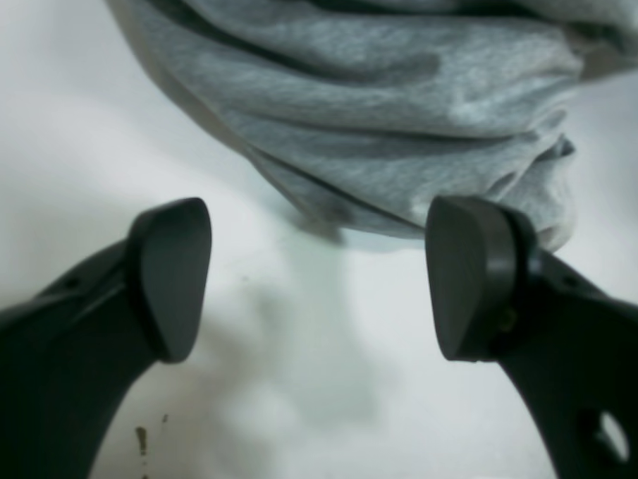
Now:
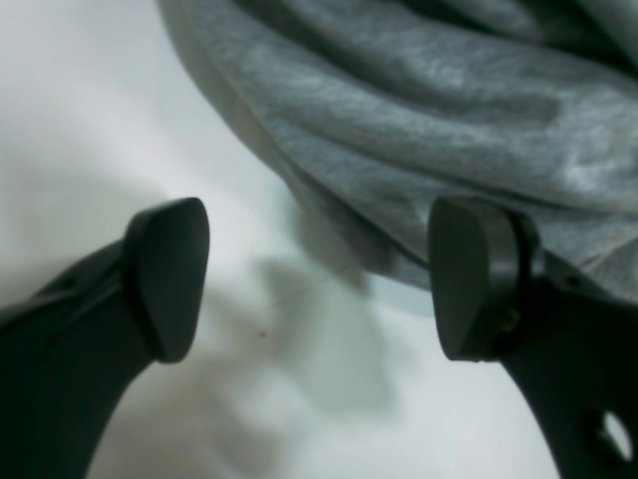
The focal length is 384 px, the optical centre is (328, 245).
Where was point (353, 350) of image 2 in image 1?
[320, 292]
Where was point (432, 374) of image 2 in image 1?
[391, 310]
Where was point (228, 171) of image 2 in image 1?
[205, 146]
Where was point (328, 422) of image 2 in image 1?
[300, 355]
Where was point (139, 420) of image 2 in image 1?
hidden
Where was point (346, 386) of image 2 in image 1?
[315, 324]
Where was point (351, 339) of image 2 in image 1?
[318, 284]
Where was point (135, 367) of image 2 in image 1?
on the gripper
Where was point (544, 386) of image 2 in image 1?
on the gripper
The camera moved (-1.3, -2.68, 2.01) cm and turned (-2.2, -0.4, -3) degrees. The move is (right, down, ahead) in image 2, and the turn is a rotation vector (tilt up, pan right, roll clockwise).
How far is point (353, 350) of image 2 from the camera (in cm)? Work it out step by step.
Same point in image 1: (320, 292)
Lens distortion: small
Corrected for the turn = (320, 292) rotated by (2.2, 0.4, 3) degrees = (321, 277)
Parallax in y = 277 - 350 = -73 px
Pixels from centre = 277 - 245 = 32 px
Depth = (focal length · move down - pixels from centre · move ahead) / parallax = (384 · (-2.68) - 32 · 2.01) / (-73) = (-1029.12 - 64.32) / (-73) = -1093.44 / (-73) = 15.0 cm
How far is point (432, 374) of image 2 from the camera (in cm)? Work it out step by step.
Same point in image 1: (391, 310)
Lens distortion: small
Corrected for the turn = (391, 310) rotated by (2.2, 0.4, 3) degrees = (390, 298)
Parallax in y = 298 - 374 = -76 px
Pixels from centre = 298 - 245 = 53 px
Depth = (focal length · move down - pixels from centre · move ahead) / parallax = (384 · (-2.68) - 53 · 2.01) / (-76) = (-1029.12 - 106.53) / (-76) = -1135.65 / (-76) = 14.9 cm
